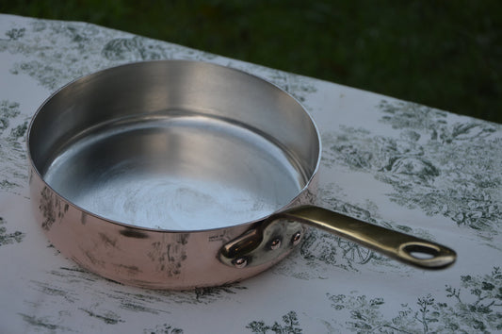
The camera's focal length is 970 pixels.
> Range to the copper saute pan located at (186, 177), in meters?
0.730 m
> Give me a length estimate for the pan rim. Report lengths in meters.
0.187 m
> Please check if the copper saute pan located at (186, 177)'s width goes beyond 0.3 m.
no
